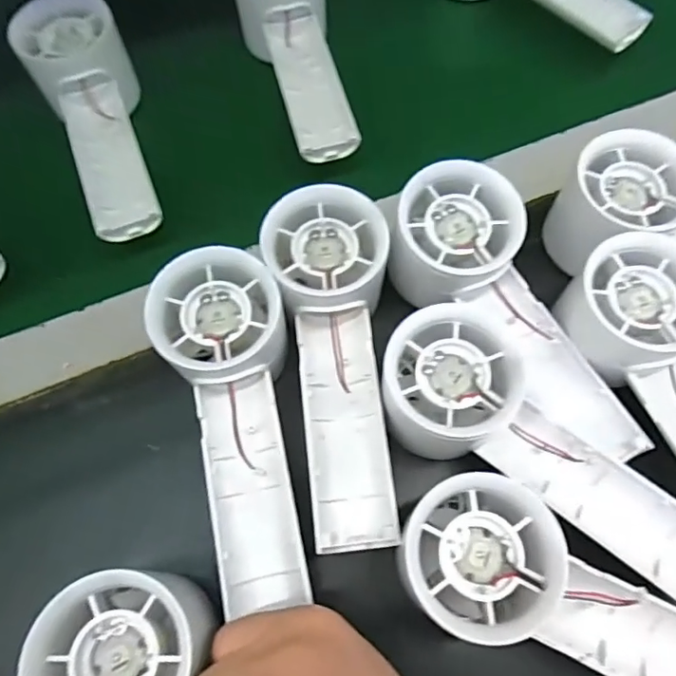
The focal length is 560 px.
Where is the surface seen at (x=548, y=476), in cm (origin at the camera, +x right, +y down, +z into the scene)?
(8.9, 5.8, 23.8)

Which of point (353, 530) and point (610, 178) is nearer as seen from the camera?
point (353, 530)

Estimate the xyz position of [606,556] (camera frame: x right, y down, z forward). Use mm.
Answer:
(107, 87, 225)

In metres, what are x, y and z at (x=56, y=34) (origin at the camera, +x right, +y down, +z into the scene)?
(-0.167, -0.180, 0.335)

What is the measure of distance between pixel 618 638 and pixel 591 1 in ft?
1.178

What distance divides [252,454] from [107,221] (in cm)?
15.2

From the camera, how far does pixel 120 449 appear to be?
287 mm

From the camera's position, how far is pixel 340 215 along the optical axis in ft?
0.878

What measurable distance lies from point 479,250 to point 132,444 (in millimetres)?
197

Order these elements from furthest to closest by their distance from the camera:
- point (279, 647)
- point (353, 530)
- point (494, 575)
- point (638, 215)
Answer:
point (638, 215) → point (353, 530) → point (494, 575) → point (279, 647)

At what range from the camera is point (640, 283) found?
0.831 feet

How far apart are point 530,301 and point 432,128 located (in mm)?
240

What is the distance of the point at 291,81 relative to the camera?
33.4 centimetres

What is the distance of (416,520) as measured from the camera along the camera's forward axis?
20.8 centimetres

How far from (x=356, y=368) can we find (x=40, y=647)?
16.1 centimetres

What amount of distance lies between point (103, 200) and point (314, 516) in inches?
8.20

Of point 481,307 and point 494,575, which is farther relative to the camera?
point 481,307

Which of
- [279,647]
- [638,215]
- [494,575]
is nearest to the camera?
[279,647]

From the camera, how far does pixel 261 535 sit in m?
0.231

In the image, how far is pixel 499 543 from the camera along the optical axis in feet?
0.701

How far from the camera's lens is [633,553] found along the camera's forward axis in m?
0.227

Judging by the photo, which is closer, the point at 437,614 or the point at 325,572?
the point at 437,614

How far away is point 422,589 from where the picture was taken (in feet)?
0.657
